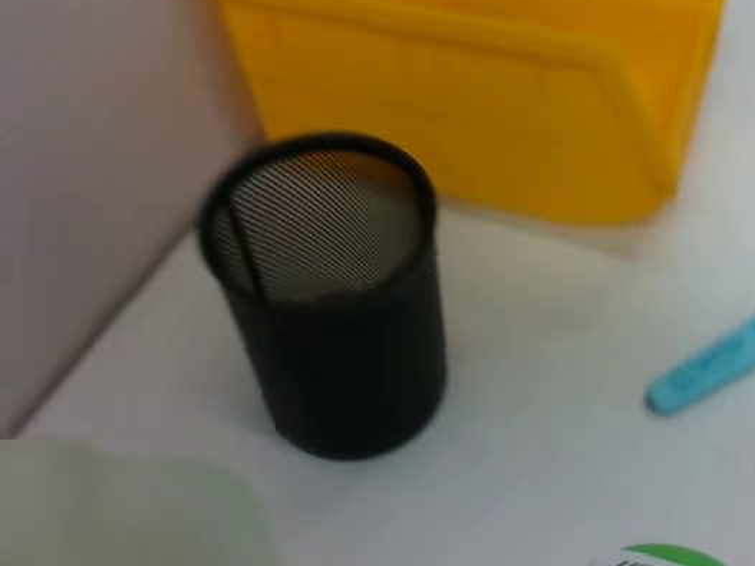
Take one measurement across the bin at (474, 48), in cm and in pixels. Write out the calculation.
Real size ~ 22.7 cm
Opposite edges: (237, 57), (711, 57)
Size in pixels = 711 - 237 = 474 px
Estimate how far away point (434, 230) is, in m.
0.300
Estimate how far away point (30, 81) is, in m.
0.329
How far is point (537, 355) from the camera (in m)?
0.385
